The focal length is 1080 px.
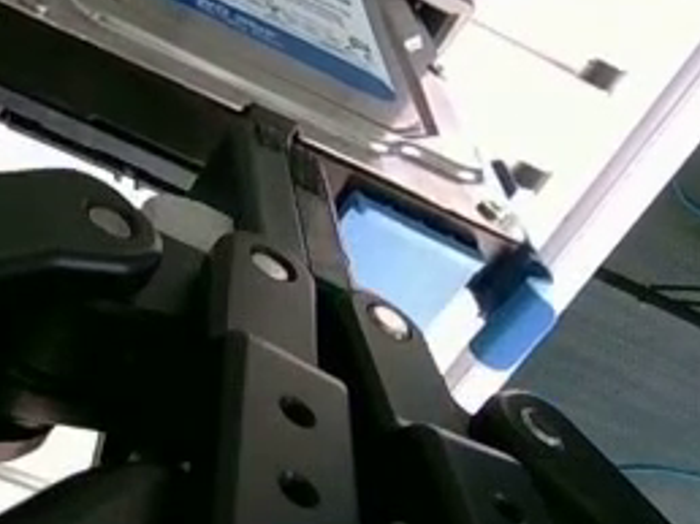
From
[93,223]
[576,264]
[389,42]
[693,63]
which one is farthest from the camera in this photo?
[576,264]

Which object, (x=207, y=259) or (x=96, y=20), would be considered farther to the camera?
(x=96, y=20)

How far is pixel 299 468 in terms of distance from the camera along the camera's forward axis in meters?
0.086

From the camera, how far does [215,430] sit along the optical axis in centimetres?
8.8

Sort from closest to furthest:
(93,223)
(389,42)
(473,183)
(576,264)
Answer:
(93,223) → (473,183) → (389,42) → (576,264)

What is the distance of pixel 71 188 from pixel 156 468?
37mm

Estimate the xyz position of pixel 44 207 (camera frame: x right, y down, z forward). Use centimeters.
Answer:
(-3.1, -0.6, 10.6)

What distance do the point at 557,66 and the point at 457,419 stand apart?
0.807 ft

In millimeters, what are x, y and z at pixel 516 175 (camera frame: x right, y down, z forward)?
(54, -29, 367)

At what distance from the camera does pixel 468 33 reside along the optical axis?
0.334m

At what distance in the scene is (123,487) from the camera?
0.276 ft

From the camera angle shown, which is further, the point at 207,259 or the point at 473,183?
the point at 473,183

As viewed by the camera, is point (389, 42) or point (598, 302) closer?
point (389, 42)

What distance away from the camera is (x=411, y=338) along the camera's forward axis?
0.127m

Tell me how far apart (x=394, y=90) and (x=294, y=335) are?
0.368 feet

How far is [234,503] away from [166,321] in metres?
0.034

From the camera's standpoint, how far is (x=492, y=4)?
330 millimetres

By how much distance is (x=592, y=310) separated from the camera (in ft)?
4.717

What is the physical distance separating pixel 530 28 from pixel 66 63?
203 millimetres

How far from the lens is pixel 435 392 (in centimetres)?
11.8

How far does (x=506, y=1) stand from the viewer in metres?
0.330

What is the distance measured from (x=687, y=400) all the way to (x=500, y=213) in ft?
4.664

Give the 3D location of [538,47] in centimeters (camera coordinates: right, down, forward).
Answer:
(5.6, -6.5, 34.0)
